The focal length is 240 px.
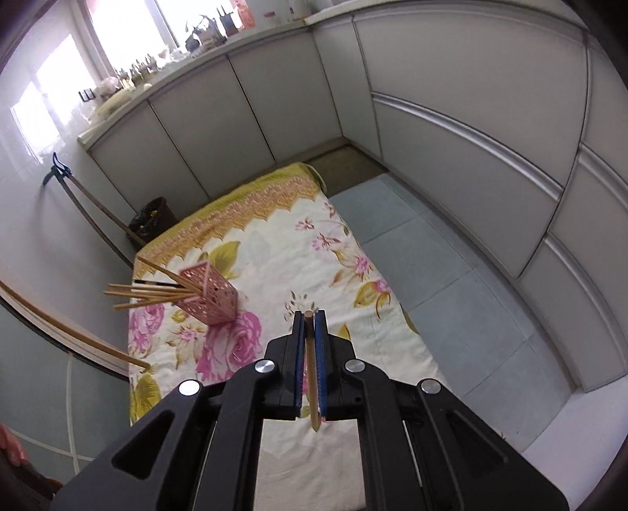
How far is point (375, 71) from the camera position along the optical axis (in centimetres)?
61.9

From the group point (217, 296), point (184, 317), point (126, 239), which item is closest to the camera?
point (217, 296)

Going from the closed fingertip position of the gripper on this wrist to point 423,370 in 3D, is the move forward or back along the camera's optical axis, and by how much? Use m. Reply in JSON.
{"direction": "forward", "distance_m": 0.147}

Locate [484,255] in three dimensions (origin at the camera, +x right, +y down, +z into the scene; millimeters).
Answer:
(591, -15, 661)

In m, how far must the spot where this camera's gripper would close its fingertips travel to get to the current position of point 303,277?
0.31

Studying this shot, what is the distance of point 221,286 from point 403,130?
0.75 m

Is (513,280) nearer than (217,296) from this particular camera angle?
No

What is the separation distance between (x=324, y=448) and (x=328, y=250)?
0.34 meters

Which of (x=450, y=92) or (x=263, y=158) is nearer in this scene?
(x=450, y=92)

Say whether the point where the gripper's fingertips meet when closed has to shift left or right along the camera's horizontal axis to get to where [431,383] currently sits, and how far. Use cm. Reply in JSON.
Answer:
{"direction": "right", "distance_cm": 4.0}

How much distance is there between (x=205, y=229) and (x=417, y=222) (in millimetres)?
717

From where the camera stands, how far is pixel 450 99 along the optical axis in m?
0.43

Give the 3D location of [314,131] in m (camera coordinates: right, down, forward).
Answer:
(0.024, -0.683, 1.158)

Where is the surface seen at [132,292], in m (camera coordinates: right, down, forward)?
(-0.274, 0.050, 0.300)

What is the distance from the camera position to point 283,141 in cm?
114.5

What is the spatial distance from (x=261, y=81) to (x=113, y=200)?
91.9 centimetres

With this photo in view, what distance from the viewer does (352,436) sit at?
0.25 meters

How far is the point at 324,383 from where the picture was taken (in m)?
0.07

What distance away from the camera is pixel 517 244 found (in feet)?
1.46

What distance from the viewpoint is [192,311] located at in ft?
1.25

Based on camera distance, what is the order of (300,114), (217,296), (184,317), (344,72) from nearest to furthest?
1. (217,296)
2. (184,317)
3. (344,72)
4. (300,114)

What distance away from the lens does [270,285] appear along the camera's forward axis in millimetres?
450

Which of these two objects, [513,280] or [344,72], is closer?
[513,280]

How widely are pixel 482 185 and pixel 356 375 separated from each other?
0.65 m

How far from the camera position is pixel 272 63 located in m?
0.83

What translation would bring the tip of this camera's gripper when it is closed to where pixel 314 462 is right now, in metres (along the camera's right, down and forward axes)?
(0.006, 0.235, 0.112)

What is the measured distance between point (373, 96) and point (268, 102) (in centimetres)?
51.1
